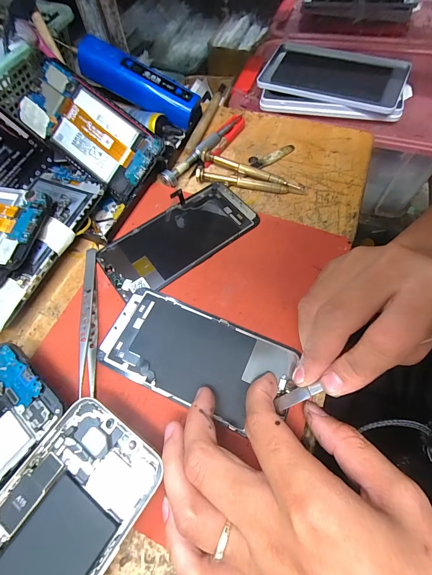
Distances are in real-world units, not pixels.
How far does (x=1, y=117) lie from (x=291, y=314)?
316 mm

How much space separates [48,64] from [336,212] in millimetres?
312

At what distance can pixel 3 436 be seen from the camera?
0.169 m

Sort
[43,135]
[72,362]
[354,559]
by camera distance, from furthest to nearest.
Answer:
[43,135], [72,362], [354,559]

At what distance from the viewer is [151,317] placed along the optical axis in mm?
222

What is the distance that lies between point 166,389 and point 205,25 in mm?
720

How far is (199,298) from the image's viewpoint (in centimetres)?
23.1

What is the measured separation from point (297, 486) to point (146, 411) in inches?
4.27

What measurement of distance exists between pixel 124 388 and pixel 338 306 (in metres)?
0.152

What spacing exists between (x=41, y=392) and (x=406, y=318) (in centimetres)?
21.5

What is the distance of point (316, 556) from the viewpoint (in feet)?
0.368

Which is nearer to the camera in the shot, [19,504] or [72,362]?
[19,504]

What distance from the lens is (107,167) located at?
0.890 ft

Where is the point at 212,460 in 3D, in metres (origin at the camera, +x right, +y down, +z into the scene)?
(-0.002, 0.086, 0.142)

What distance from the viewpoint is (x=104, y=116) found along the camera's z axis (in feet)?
0.881

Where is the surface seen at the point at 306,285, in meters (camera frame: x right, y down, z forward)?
(0.073, -0.001, 0.231)

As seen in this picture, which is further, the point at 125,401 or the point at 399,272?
the point at 125,401

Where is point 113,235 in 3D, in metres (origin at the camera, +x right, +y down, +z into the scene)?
(-0.095, -0.048, 0.262)

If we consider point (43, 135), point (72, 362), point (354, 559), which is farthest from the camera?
point (43, 135)

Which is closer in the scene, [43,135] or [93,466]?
[93,466]

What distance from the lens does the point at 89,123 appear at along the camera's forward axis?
27.1 centimetres

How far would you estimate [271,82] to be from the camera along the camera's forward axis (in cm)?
37.7

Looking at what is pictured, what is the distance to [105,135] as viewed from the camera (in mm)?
268
